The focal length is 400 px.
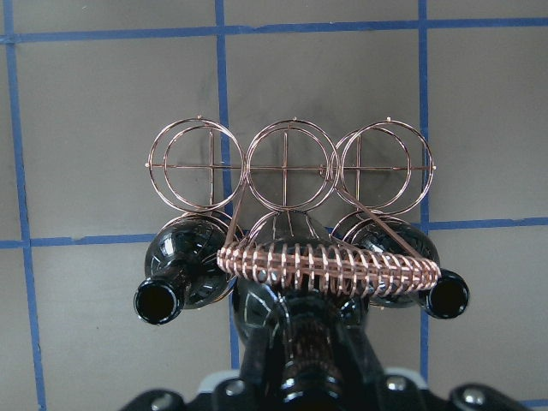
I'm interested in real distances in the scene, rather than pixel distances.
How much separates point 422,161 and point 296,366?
0.403 metres

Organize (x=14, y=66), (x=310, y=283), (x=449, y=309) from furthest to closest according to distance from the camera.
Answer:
(x=14, y=66)
(x=449, y=309)
(x=310, y=283)

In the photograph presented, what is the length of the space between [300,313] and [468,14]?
0.457 m

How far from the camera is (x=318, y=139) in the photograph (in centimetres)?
46.5

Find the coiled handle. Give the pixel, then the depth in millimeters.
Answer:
(329, 269), 159 millimeters

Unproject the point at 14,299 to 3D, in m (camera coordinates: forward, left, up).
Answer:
(0.480, 0.322, -0.117)

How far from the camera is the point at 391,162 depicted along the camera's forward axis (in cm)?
47.4

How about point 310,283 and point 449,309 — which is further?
point 449,309

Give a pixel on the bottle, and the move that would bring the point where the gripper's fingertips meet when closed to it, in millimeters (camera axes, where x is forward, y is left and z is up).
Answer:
[283, 299], offset (7, 9, 19)

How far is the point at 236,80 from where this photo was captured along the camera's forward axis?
462 mm

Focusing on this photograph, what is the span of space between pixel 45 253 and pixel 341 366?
46.1 centimetres

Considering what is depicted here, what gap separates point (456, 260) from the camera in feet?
1.603

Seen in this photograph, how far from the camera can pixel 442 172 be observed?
1.570ft

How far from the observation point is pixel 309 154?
47.2 centimetres

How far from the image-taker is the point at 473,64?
46.6 centimetres

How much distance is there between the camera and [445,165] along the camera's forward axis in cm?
47.7

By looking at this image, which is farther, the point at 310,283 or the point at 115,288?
the point at 115,288

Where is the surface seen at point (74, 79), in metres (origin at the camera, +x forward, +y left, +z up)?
(0.457, 0.237, 0.144)

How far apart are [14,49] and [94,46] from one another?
93mm
